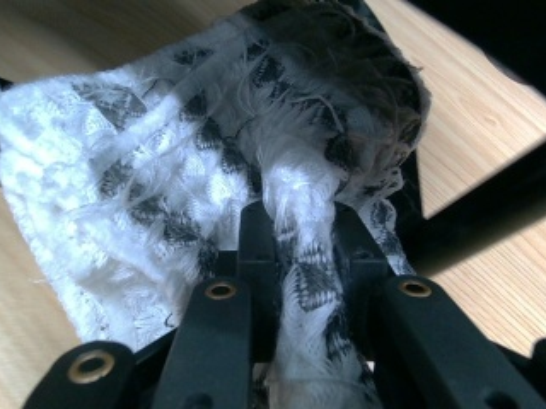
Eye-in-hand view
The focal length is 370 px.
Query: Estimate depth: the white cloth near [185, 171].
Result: The distance from the camera to the white cloth near [185, 171] is 3.8 inches.
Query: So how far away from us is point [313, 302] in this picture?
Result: Point [313, 302] sits 2.9 inches from the camera.
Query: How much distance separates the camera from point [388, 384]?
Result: Measured from the camera, point [388, 384] is 2.7 inches away.
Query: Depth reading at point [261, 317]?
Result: The distance between the lens and point [261, 317] is 2.9 inches.
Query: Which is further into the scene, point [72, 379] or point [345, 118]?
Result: Between point [345, 118] and point [72, 379], the one that lies farther from the camera is point [345, 118].
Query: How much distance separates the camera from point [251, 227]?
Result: From where the picture was taken, point [251, 227] is about 3.4 inches away.
